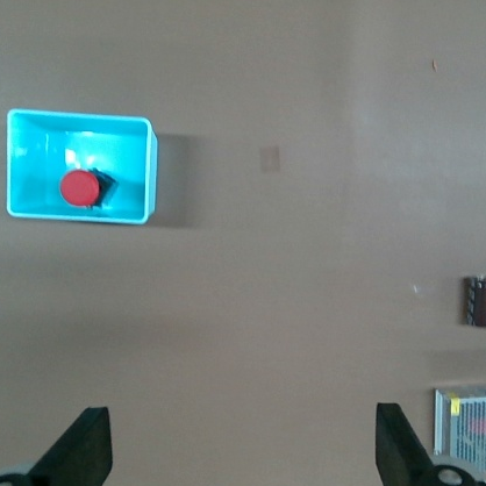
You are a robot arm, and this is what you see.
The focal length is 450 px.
Bucketing x into two bins where bin 0 is the right half, which does the red button near (78,187) fall in, column 1 or column 0? Column 1
Which half of the photo could you skip when looking for the part of the blue box near (50,144), right or left? Right
